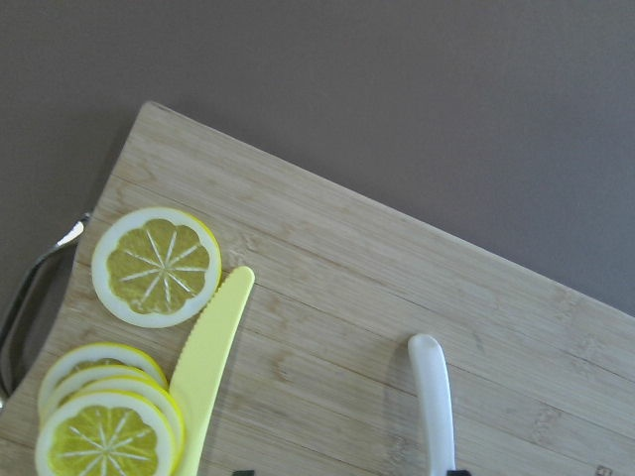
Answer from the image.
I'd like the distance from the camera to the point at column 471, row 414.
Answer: About 9.7 inches
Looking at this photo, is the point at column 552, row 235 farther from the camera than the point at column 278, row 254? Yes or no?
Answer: Yes
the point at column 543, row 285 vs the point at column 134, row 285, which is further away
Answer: The point at column 543, row 285
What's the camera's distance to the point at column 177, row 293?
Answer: About 8.7 inches
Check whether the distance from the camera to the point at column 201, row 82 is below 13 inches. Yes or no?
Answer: Yes
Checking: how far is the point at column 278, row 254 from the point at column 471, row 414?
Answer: About 5.3 inches
